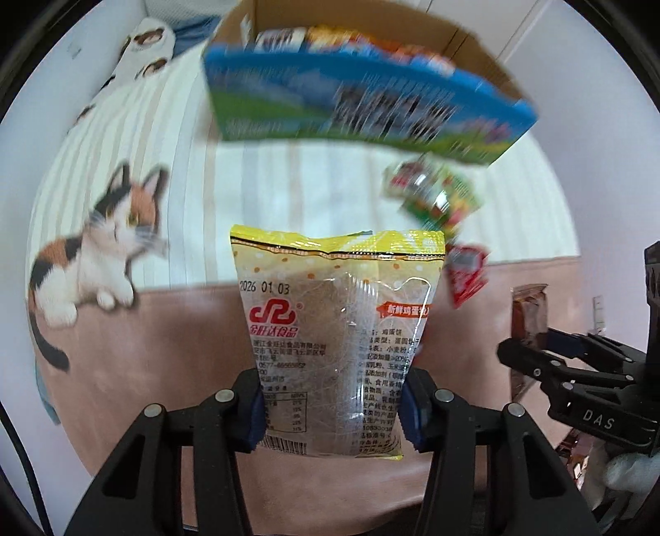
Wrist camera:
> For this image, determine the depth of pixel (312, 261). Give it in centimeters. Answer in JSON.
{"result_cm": 8.2}
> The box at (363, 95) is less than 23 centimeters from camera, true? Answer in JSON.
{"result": true}
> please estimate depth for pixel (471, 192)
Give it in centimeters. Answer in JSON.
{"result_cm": 26.7}
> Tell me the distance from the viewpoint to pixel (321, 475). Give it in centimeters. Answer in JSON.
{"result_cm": 21.4}
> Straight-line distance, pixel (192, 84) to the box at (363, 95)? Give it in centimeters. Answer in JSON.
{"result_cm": 22.9}
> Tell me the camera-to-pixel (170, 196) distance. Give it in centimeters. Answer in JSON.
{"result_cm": 20.1}
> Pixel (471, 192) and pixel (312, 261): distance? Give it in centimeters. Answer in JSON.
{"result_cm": 27.8}
